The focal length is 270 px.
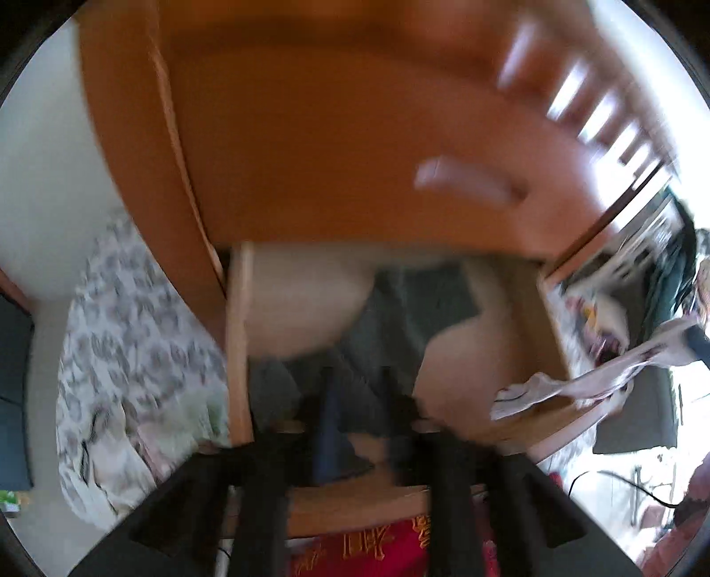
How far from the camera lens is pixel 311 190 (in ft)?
0.466

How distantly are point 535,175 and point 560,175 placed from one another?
0.025 m

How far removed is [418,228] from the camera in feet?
0.603

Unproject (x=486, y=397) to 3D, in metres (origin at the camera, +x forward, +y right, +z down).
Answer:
(0.253, 0.140, 0.097)

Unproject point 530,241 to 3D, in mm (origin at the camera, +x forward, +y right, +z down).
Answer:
(210, 164, -59)

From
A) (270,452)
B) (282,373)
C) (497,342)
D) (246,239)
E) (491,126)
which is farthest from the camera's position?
(497,342)

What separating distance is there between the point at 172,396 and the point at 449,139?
0.460 m

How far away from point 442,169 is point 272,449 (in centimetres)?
15.7

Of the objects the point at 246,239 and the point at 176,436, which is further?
the point at 176,436

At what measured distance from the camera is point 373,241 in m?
0.191

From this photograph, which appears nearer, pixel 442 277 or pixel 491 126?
pixel 491 126

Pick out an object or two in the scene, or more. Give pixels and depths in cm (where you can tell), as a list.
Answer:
- grey underwear [425,302]: 28.1 cm
- white underwear [554,391]

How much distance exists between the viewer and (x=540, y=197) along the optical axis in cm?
15.7

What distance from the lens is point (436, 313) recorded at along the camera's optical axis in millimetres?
281

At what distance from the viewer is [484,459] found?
6.7 cm

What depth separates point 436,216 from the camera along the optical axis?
0.569ft

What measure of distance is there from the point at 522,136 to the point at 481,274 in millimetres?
232

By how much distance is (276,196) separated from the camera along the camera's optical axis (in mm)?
142
